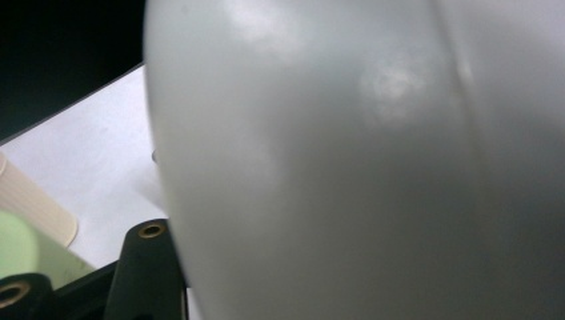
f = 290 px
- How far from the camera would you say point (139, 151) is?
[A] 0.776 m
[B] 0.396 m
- B
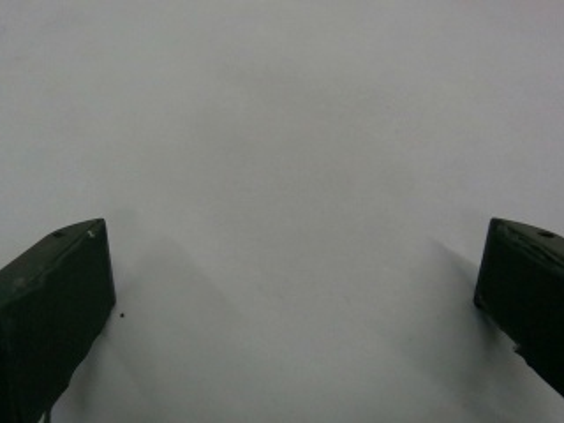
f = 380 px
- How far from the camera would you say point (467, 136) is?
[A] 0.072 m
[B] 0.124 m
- B
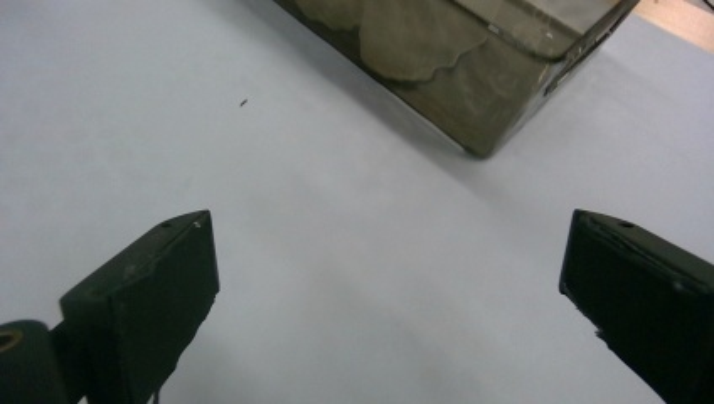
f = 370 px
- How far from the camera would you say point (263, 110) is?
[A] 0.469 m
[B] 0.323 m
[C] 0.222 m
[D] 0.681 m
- C
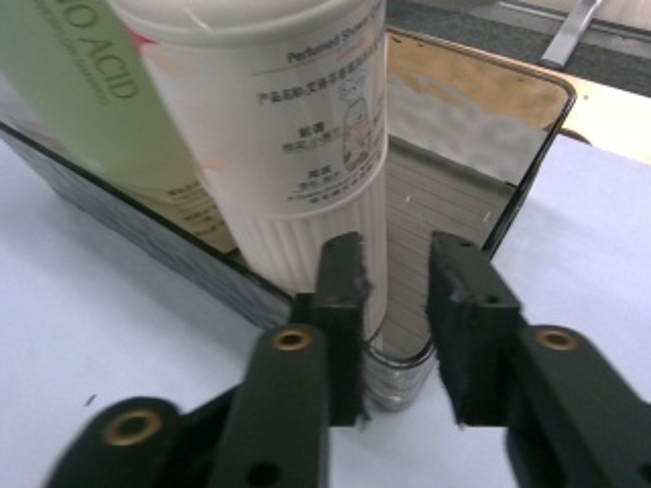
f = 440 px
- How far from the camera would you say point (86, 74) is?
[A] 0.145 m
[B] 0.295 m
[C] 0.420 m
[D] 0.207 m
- A
